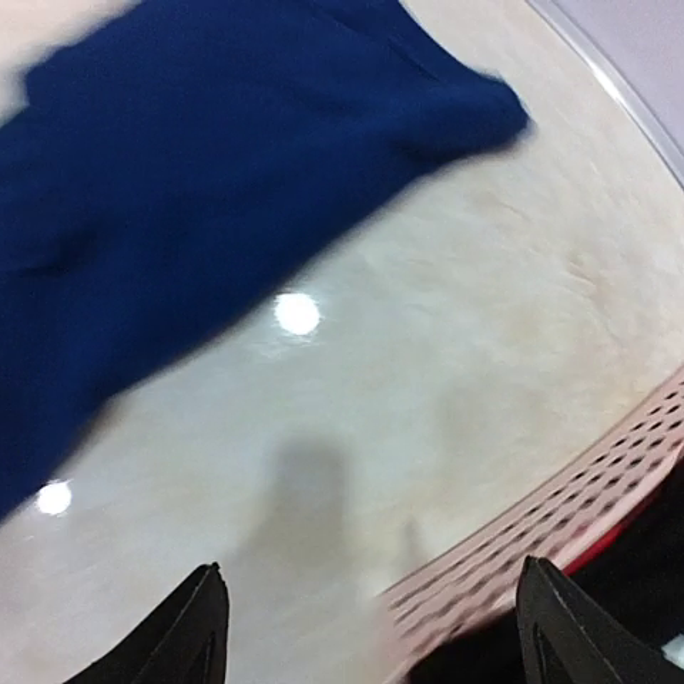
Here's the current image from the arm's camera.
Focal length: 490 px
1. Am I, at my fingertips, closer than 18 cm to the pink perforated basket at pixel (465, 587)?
yes
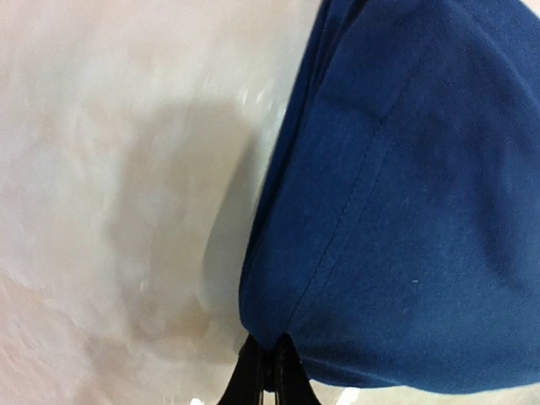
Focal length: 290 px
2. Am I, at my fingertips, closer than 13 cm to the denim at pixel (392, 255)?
yes
